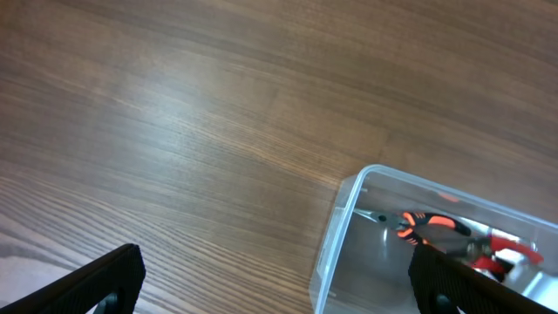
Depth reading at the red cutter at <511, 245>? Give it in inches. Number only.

15.0

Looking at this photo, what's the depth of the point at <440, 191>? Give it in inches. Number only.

15.2

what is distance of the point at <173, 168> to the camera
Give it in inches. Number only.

14.4

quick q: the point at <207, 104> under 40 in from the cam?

yes

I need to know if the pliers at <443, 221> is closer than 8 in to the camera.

no

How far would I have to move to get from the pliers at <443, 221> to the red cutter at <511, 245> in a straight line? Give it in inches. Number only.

3.9

